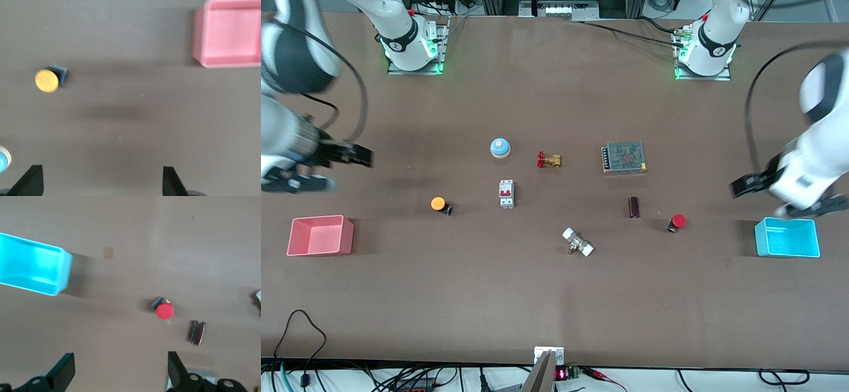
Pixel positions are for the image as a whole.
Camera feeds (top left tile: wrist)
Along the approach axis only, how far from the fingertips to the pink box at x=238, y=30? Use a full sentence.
To be level with the pink box at x=238, y=30, the gripper must still advance 26.1 cm.
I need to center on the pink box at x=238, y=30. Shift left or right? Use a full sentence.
To reach the pink box at x=238, y=30, the hand has to go right.
